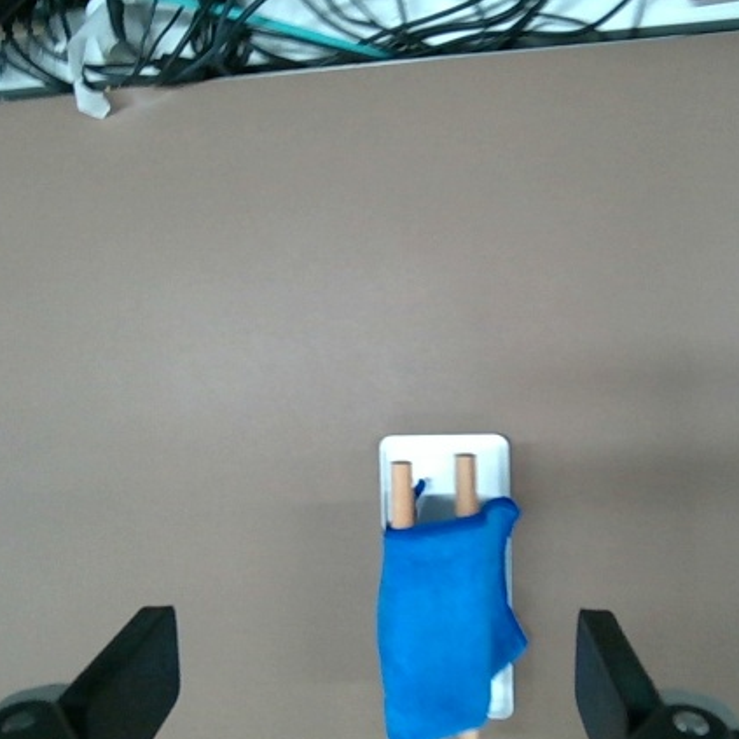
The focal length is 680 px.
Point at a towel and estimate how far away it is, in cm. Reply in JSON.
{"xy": [446, 642], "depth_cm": 45.2}
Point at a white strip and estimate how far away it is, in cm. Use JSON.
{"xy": [402, 444], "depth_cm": 56.6}
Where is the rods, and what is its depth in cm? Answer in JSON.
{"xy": [400, 491], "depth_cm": 43.7}
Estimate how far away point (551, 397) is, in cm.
55.6
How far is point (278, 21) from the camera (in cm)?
56.4
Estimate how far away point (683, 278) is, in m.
0.54
